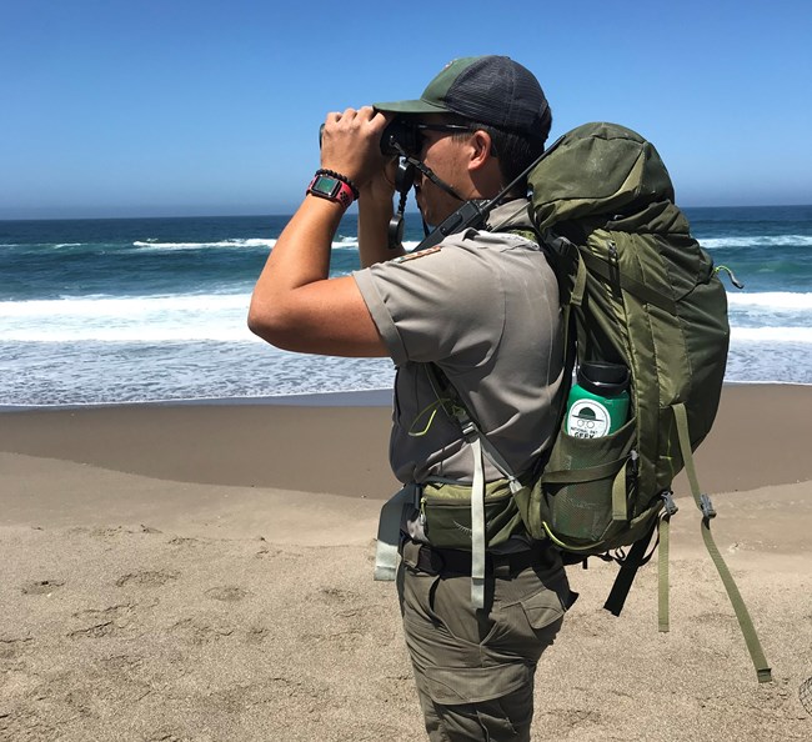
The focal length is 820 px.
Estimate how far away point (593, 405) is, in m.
1.594
